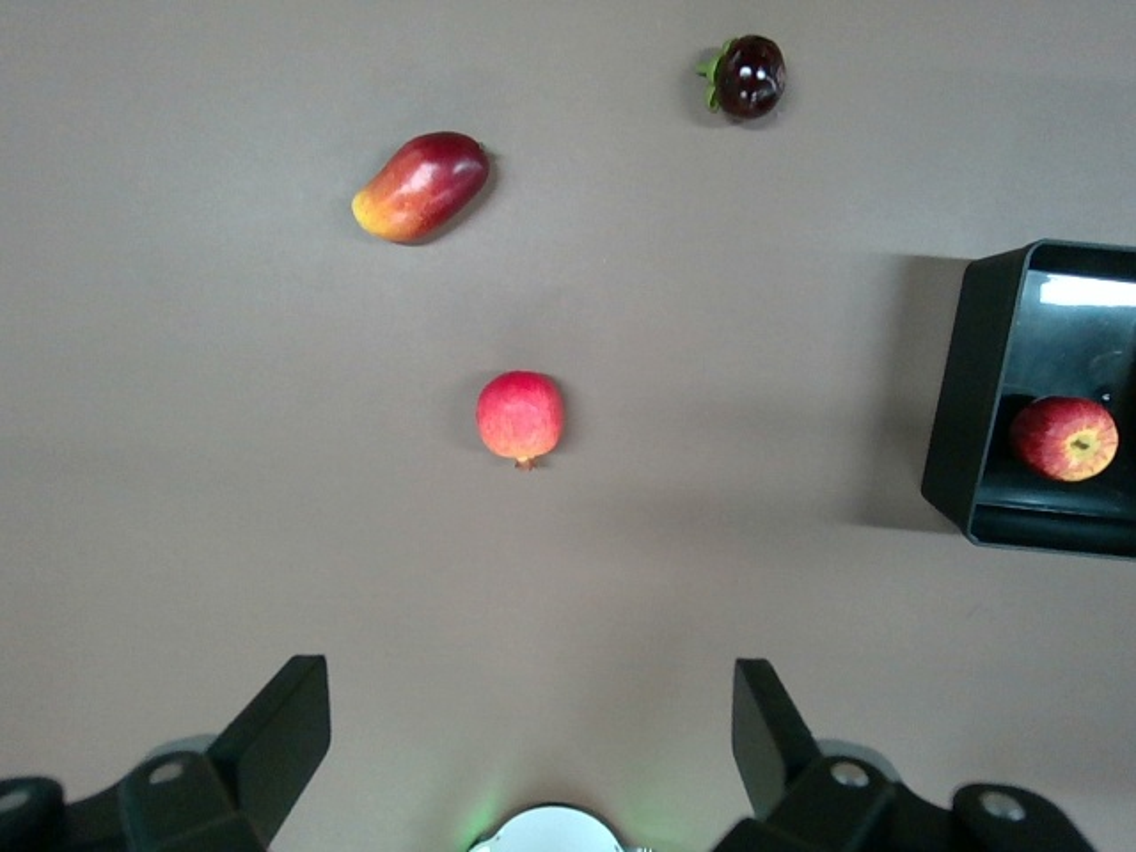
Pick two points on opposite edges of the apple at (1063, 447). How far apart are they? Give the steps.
True span ≈ 7.1 cm
Edge pixels: (1063, 396), (1063, 480)
Span in the image = 480 - 396 = 84 px
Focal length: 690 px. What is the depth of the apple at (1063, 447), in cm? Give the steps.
Distance from the camera = focal length * true span / span in the image = 690 * 7.1 / 84 = 58.3 cm
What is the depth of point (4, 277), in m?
0.64
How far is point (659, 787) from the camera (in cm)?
72.1
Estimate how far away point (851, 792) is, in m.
0.10
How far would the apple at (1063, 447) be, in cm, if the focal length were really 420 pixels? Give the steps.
Distance from the camera = focal length * true span / span in the image = 420 * 7.1 / 84 = 35.5 cm
